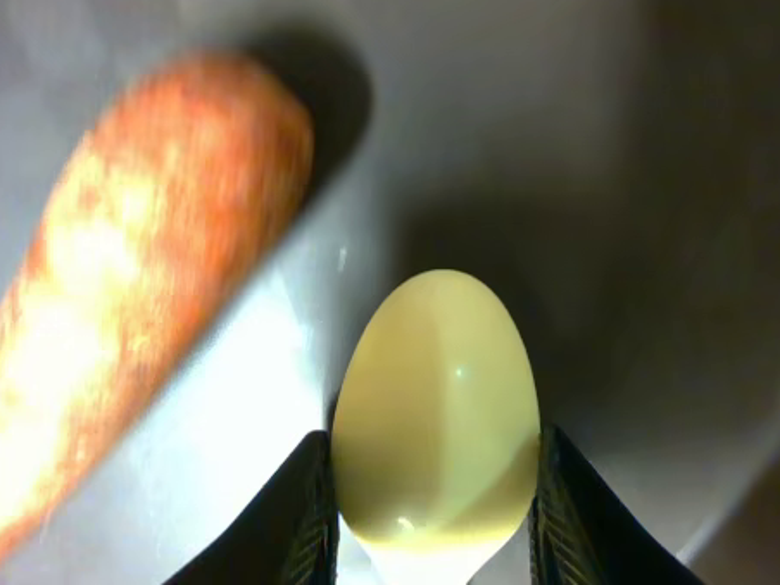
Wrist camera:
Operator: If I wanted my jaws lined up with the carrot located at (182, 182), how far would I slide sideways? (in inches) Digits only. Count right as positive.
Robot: -1.1
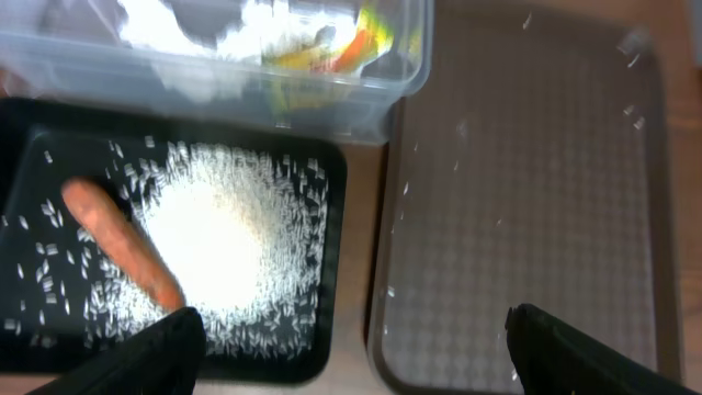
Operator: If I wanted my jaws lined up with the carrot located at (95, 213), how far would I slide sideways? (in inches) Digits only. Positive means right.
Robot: -7.5
